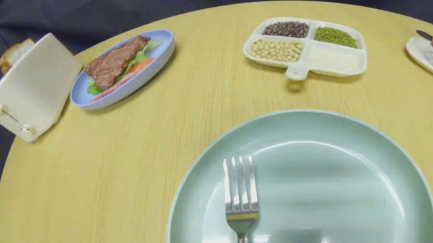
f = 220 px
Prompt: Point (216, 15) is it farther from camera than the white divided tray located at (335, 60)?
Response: Yes.

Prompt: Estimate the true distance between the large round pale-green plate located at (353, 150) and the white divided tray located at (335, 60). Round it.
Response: Around 6 inches.

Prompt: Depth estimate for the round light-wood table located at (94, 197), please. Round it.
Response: Looks like 8 inches.

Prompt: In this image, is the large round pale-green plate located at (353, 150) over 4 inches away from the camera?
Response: Yes.

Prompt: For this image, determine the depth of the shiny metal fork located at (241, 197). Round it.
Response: The depth is 6 inches.

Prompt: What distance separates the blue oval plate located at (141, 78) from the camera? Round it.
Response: About 11 inches.

